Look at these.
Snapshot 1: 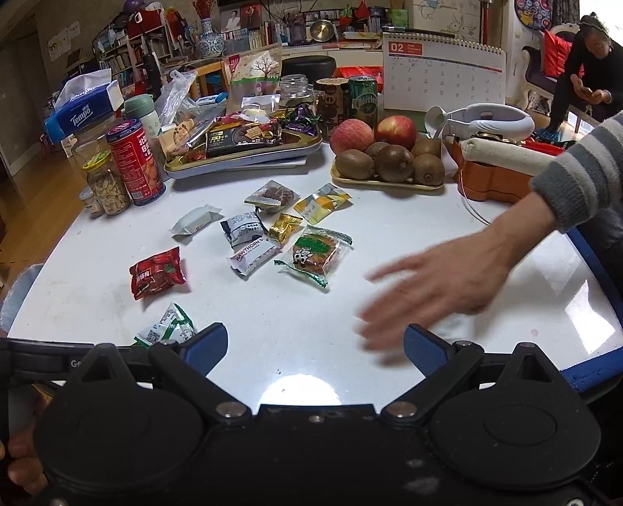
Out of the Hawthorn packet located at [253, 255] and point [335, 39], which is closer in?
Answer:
the Hawthorn packet located at [253, 255]
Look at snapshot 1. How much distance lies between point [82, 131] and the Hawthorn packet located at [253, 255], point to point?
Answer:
469mm
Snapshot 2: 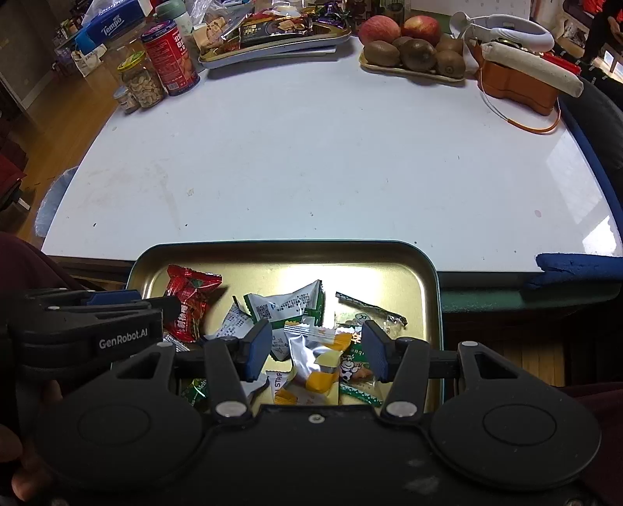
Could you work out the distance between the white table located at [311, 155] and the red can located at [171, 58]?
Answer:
371mm
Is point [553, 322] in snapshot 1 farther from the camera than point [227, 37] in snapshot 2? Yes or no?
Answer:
no
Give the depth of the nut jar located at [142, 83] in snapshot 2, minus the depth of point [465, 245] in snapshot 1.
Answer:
190mm
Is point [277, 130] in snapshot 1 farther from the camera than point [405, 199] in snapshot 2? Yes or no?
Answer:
yes
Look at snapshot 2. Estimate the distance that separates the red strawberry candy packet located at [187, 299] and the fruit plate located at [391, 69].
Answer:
459mm
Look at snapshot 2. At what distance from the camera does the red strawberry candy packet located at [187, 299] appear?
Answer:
243mm
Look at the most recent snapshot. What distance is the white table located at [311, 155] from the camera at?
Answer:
352mm
